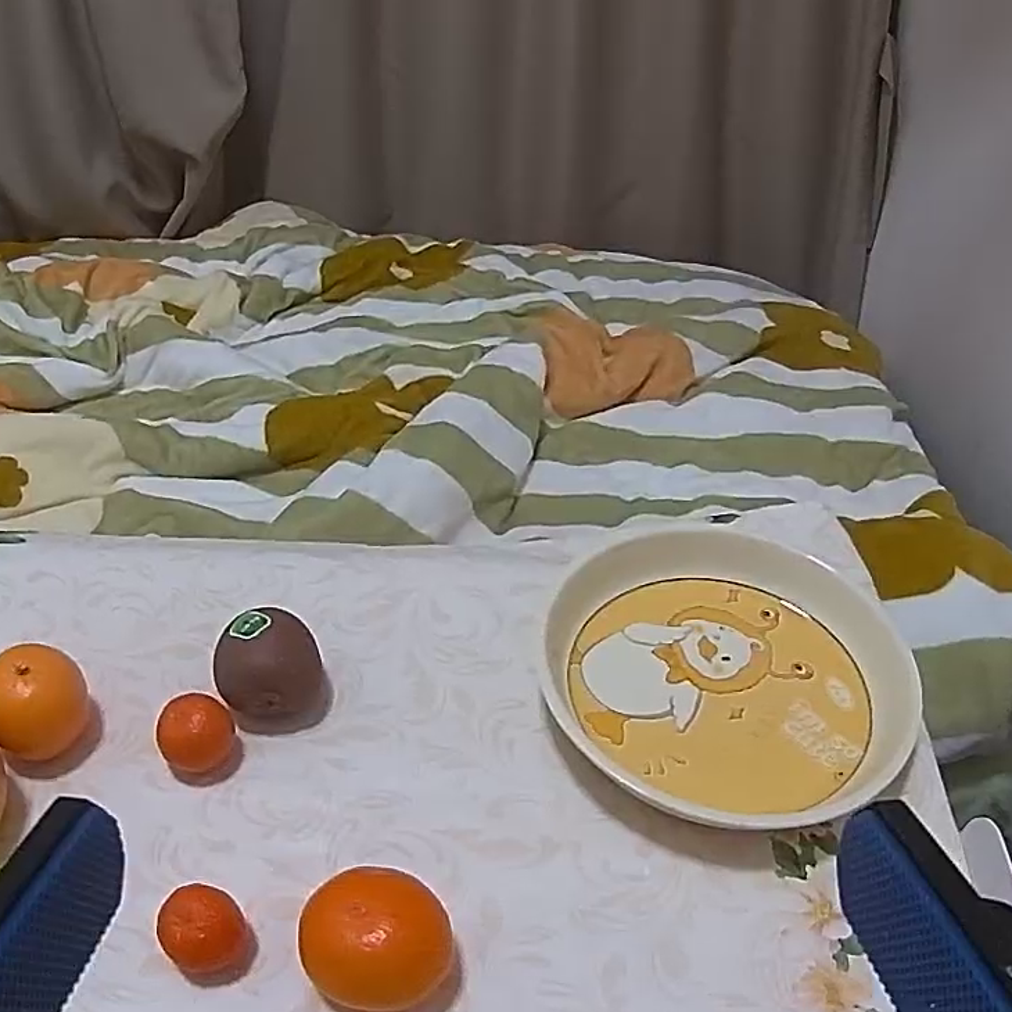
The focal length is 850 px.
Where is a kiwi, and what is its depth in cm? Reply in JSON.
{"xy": [268, 671], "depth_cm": 38.7}
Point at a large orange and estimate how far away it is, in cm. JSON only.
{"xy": [376, 946], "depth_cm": 28.1}
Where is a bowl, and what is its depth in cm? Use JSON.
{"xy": [746, 689], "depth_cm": 42.3}
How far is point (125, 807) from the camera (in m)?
0.362
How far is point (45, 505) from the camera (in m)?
0.817
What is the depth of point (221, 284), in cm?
115.4
